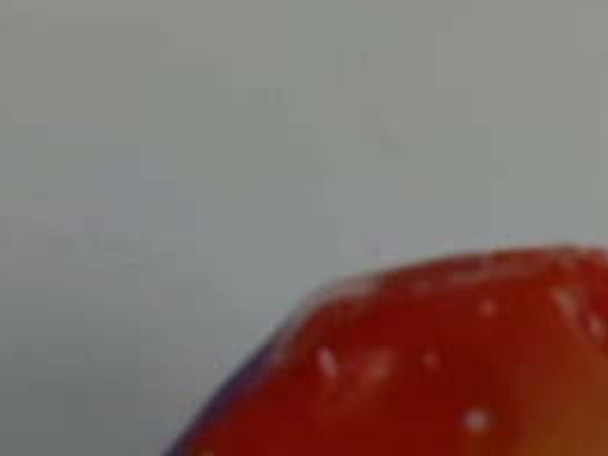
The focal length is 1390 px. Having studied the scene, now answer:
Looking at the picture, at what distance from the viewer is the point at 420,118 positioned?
0.727 feet

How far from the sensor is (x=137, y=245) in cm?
22.2

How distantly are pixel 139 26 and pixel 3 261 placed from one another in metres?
0.042

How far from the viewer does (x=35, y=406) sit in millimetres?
220

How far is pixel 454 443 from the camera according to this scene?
87 millimetres

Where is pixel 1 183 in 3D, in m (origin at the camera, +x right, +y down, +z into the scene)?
(-0.047, -0.007, 0.225)

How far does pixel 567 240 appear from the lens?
21.9 cm

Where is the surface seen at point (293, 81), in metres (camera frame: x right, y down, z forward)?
(-0.002, -0.023, 0.223)

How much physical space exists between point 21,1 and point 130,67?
20 mm

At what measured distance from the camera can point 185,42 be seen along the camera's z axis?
22.4 cm

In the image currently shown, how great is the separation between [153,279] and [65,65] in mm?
37

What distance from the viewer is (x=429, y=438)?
87 millimetres

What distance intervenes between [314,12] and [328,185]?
0.028 m

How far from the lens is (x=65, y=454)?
219mm

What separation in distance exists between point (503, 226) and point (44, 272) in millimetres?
72

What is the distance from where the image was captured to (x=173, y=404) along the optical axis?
8.63 inches

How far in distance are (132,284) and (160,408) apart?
0.020 meters

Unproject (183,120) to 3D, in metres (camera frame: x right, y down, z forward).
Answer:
(-0.019, -0.017, 0.223)
